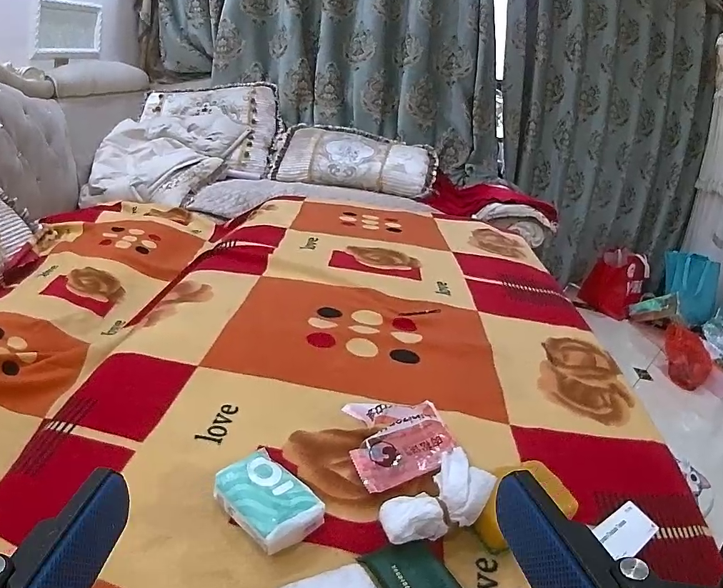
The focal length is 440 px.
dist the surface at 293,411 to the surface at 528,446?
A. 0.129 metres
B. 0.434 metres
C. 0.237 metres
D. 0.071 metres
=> C
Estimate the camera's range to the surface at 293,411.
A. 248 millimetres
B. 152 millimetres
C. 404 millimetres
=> C
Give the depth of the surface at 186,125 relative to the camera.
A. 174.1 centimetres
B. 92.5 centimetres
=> A
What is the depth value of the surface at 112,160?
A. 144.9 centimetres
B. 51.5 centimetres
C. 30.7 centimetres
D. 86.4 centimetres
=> A
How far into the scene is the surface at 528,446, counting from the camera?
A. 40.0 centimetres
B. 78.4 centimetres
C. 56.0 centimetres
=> A
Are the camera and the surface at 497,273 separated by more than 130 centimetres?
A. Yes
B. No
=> B
